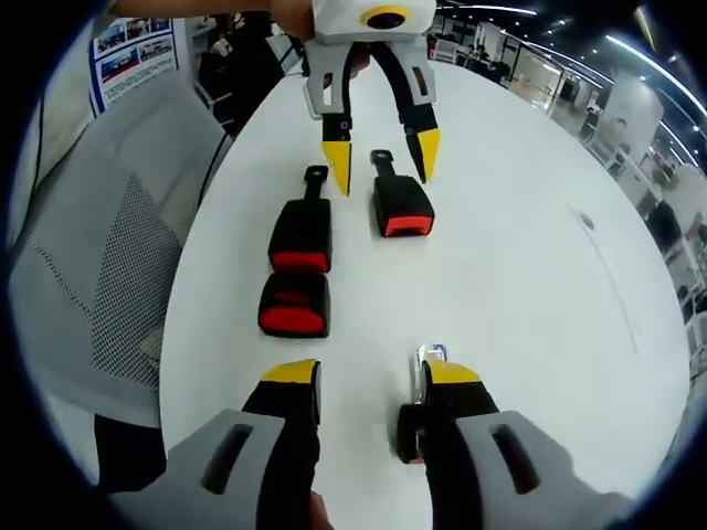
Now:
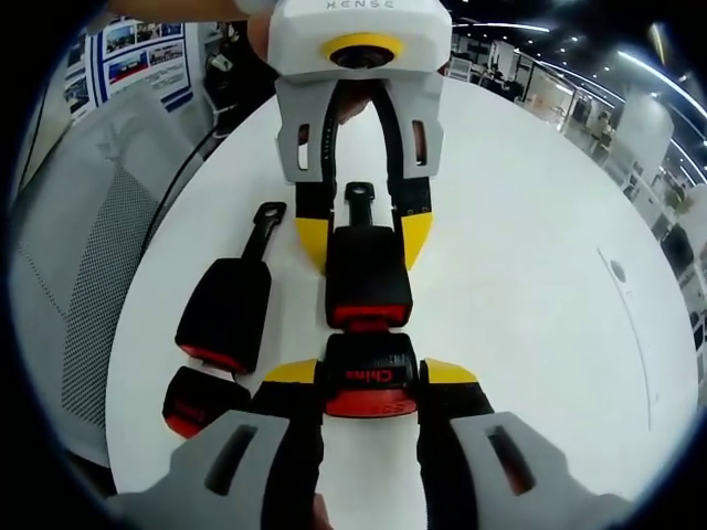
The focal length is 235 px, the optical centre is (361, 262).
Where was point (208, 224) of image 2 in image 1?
[258, 184]
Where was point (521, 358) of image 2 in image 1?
[509, 264]
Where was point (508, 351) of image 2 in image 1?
[498, 259]
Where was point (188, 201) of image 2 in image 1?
[230, 170]
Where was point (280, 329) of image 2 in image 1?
[339, 245]
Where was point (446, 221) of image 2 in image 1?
[444, 177]
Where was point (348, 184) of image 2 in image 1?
[372, 151]
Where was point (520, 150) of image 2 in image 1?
[503, 127]
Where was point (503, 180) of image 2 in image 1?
[487, 150]
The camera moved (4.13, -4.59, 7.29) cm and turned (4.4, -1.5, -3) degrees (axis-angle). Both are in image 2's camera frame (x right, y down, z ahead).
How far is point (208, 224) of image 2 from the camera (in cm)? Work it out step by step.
In image 1: (258, 184)
Lens distortion: too large to triangulate
Depth ~ 20.8 cm
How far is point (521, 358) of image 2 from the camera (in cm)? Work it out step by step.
In image 1: (509, 264)
Lens distortion: too large to triangulate
Depth ~ 13.7 cm
